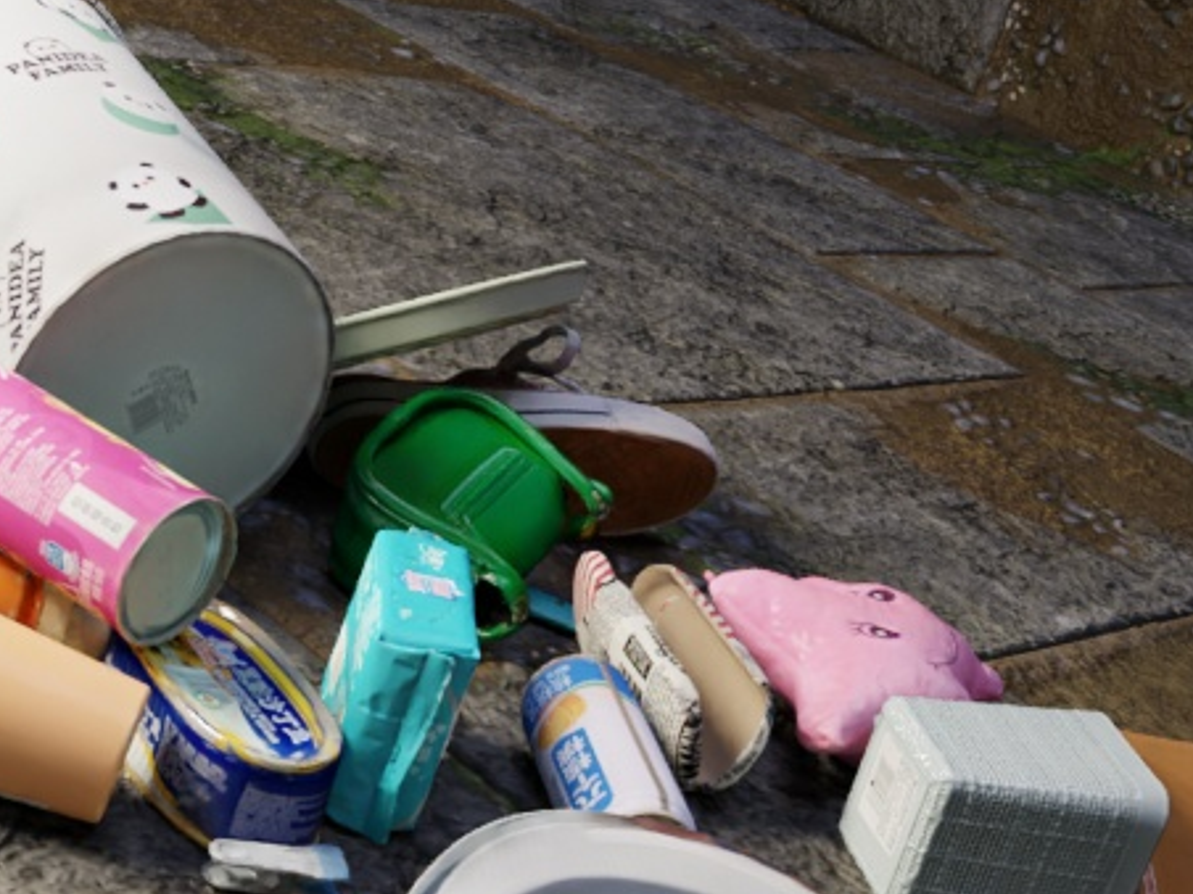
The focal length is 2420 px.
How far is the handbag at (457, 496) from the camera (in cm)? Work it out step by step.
Endpoints: (495, 399), (350, 587)
True span ≈ 12.2 cm
Apparent span = √((495 − 350)² + (587 − 399)²) = 237 px
Distance from the camera = focal length × true span / apparent span = 2420 × 12.2 / 237 = 124.6 cm
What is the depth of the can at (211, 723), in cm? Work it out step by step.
Endpoints: (220, 600), (220, 839)
True span ≈ 10.0 cm
Apparent span = 839 − 600 = 239 px
Distance from the camera = focal length × true span / apparent span = 2420 × 10.0 / 239 = 101.3 cm
